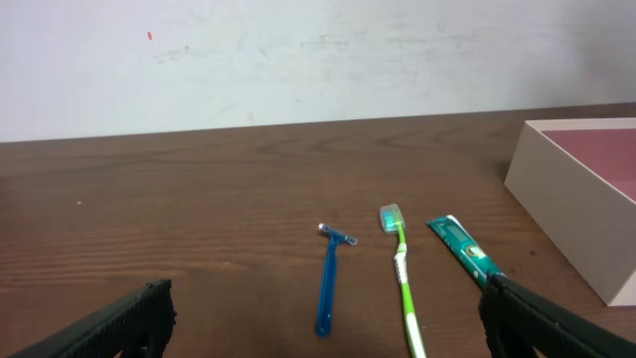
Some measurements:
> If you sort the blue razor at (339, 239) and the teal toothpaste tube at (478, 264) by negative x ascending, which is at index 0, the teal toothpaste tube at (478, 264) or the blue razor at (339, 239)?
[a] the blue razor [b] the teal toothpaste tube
b
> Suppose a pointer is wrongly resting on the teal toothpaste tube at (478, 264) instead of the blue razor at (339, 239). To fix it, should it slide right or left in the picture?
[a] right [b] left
b
